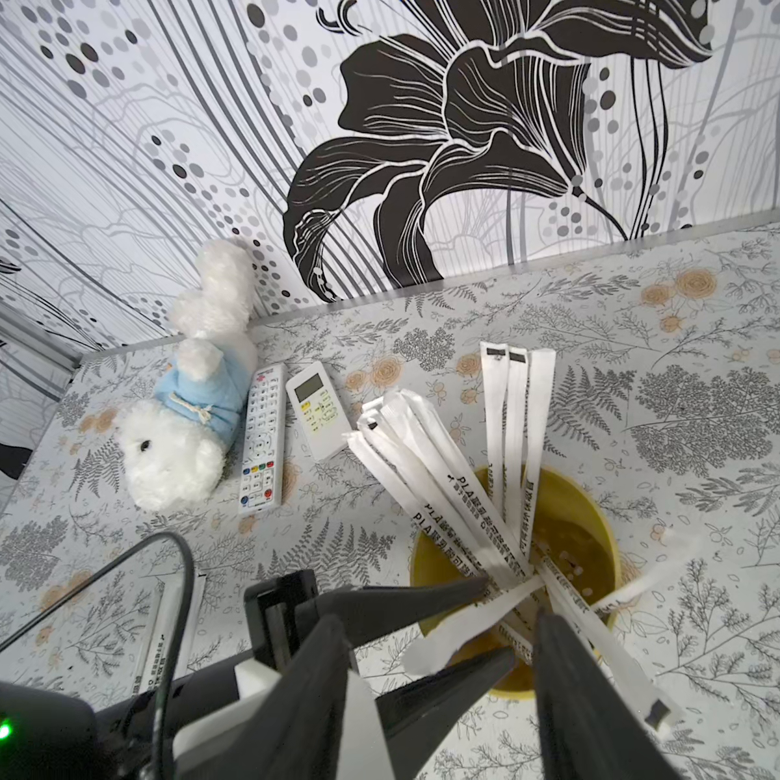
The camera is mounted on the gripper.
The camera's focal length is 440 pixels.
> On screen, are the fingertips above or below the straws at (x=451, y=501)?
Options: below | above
below
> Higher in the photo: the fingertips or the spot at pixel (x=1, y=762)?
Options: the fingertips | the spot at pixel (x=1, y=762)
the fingertips
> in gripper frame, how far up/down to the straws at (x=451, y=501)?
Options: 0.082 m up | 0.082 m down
0.082 m down
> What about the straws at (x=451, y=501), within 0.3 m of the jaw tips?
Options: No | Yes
Yes
